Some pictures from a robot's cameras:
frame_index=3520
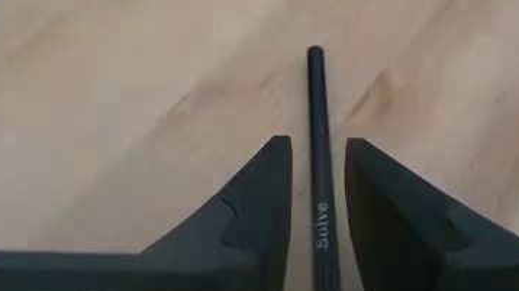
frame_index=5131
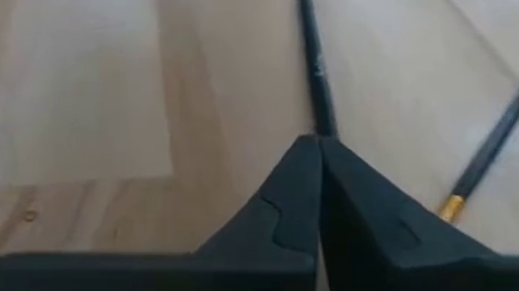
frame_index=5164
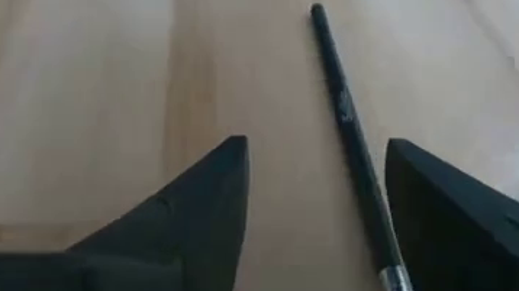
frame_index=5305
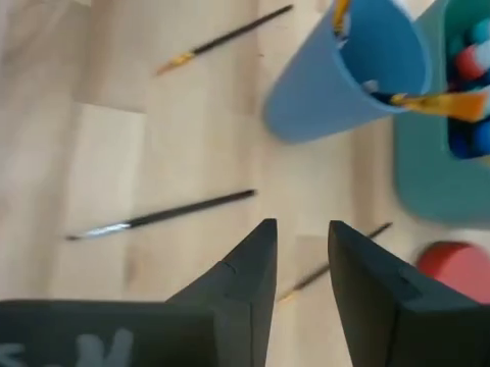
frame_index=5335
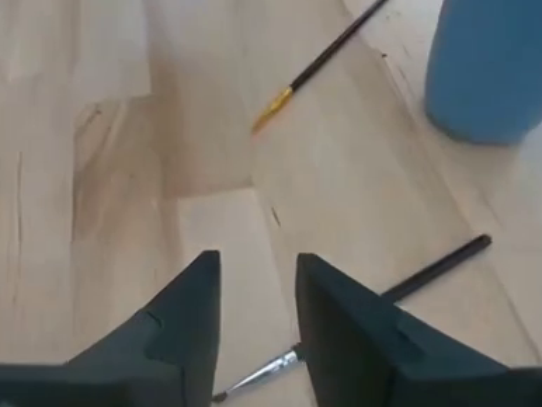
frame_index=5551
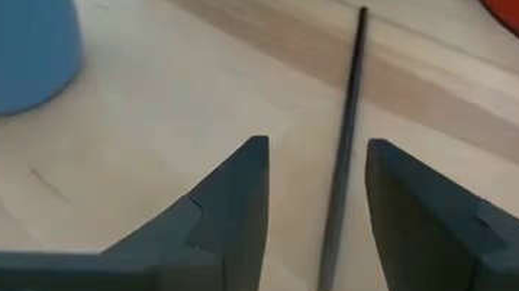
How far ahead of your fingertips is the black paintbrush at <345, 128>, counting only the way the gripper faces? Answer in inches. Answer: About 2.4 in
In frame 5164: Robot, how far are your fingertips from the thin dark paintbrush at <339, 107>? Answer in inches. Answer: About 1.5 in
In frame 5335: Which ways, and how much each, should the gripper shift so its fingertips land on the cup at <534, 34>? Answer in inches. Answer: 4.4 in to the right, 2.2 in up, 3.6 in forward
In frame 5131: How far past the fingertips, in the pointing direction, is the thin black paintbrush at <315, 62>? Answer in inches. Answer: About 2.3 in
